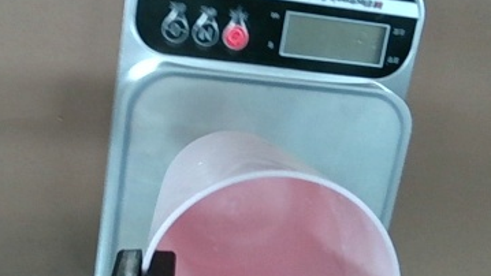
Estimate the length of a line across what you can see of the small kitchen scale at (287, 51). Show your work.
Physical size ≈ 14.4 cm
Opposite edges: (113, 119), (405, 151)
Size in pixels = √((405 - 113)² + (151 - 119)²) = 294 px
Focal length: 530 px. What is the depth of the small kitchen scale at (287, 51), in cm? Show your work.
Depth = focal length · physical size / size in pixels = 530 · 14.4 / 294 = 26.0 cm
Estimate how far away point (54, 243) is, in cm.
28.3
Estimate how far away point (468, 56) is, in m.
0.290
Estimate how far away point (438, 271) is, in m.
0.321
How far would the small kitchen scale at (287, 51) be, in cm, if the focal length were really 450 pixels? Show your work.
Depth = focal length · physical size / size in pixels = 450 · 14.4 / 294 = 22.0 cm
